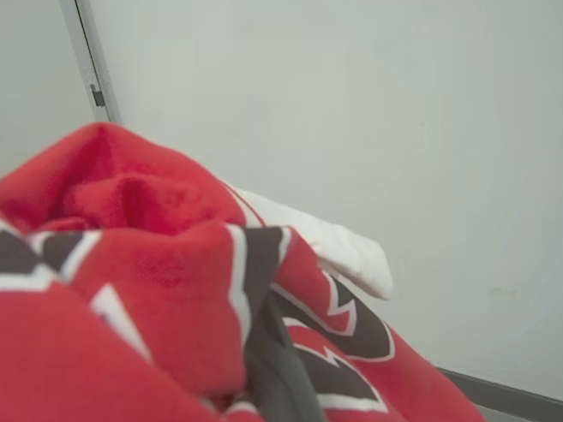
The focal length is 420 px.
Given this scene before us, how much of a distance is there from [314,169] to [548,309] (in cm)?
35.0

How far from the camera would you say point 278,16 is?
553 millimetres

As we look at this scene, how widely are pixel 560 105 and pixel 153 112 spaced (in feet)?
1.873

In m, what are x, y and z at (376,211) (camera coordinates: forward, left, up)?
(0.589, -0.131, -0.002)

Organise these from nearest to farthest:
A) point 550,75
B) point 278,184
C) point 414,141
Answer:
point 550,75 < point 414,141 < point 278,184

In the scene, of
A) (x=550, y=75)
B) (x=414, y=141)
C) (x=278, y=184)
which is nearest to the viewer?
(x=550, y=75)

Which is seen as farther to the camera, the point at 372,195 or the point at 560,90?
the point at 372,195

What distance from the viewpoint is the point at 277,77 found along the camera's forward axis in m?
0.587

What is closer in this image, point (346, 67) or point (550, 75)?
point (550, 75)

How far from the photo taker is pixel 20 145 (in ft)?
1.999

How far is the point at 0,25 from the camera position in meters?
0.581

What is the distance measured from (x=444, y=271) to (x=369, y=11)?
336mm

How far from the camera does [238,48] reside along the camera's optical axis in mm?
598

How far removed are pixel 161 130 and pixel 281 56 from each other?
0.866 feet

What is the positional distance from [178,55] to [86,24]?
0.183 m

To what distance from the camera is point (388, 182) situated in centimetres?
56.7

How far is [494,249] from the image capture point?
1.740 feet

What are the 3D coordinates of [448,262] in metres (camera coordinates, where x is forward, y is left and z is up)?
(0.566, -0.223, -0.069)

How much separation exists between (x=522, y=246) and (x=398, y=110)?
0.723 ft

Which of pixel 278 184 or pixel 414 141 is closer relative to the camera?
pixel 414 141

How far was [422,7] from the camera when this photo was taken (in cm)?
47.4

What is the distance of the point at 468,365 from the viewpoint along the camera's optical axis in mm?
609

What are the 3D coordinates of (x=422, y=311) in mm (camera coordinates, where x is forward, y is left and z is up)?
(614, -208, -148)
